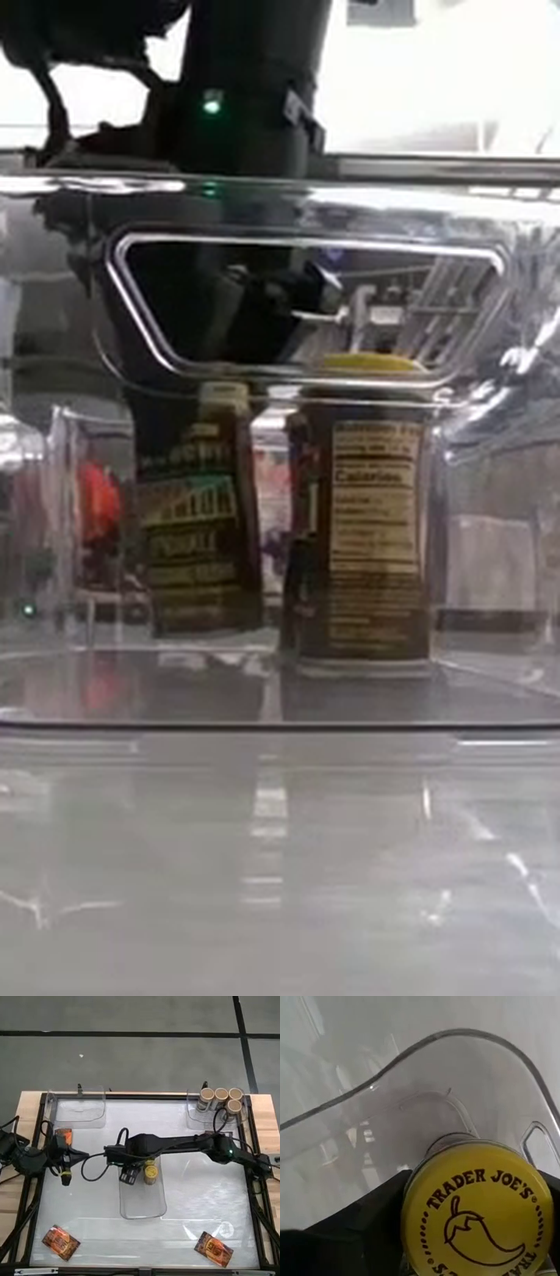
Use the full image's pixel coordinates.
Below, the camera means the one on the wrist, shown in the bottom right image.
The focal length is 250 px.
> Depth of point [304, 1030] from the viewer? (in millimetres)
194 millimetres
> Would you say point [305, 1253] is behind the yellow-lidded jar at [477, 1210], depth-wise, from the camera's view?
Nope
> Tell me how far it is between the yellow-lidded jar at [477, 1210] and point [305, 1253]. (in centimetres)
5.1 centimetres
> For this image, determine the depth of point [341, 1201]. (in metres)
0.207 metres
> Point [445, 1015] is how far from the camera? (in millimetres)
194 millimetres
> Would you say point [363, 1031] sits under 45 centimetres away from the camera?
Yep
